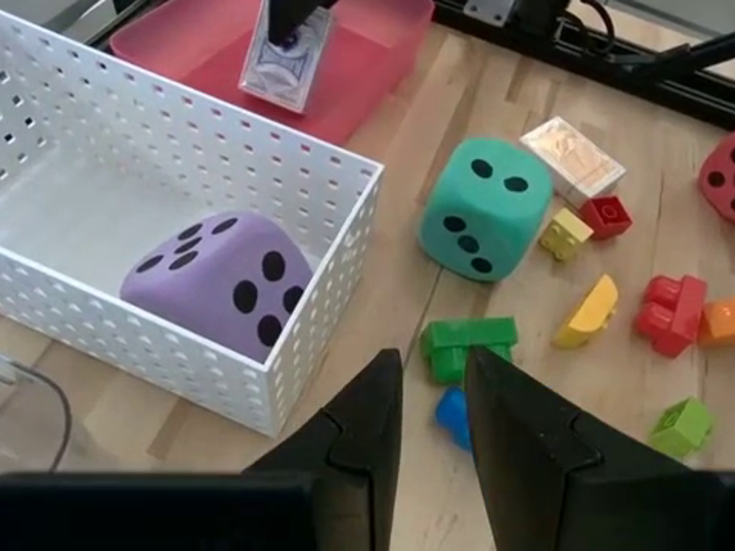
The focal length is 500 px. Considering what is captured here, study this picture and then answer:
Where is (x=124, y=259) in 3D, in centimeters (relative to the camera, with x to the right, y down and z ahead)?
(-17.7, -1.2, 37.1)

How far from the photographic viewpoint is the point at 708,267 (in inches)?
17.51

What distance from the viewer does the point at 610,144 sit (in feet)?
1.704

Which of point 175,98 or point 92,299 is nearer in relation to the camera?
point 92,299

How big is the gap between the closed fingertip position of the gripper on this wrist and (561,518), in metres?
0.052

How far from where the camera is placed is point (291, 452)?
63mm

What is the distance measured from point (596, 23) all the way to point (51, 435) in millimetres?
712

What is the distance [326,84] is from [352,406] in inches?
18.91

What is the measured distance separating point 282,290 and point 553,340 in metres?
0.220

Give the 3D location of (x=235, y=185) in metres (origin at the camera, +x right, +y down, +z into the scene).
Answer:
(-0.094, -0.064, 0.361)

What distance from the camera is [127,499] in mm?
36

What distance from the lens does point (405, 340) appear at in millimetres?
369

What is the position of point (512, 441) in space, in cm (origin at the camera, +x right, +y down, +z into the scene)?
(2.2, 2.5, 7.4)

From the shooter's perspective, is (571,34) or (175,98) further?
(571,34)

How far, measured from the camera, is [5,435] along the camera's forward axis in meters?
0.304

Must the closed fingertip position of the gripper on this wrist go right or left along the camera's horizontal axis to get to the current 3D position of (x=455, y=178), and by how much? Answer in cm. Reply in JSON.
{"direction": "right", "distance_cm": 4.8}

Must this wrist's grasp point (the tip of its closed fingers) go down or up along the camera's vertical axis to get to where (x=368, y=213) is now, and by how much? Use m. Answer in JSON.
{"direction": "up", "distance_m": 0.057}

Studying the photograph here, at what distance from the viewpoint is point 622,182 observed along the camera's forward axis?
0.491m

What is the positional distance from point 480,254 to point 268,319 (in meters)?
0.175

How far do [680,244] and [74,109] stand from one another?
0.524 metres

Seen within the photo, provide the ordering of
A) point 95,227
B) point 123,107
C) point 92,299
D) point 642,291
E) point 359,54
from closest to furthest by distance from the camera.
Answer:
point 92,299, point 123,107, point 95,227, point 642,291, point 359,54

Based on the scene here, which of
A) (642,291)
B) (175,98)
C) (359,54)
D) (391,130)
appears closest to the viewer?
(175,98)

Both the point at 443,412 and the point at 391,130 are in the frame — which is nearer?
the point at 443,412

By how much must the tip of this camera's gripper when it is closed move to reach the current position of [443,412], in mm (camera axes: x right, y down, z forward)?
(34, 69, 212)

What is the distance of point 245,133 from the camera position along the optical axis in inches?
12.28

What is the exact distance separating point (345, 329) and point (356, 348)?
0.017m

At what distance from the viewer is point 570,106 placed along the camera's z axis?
1.788 ft
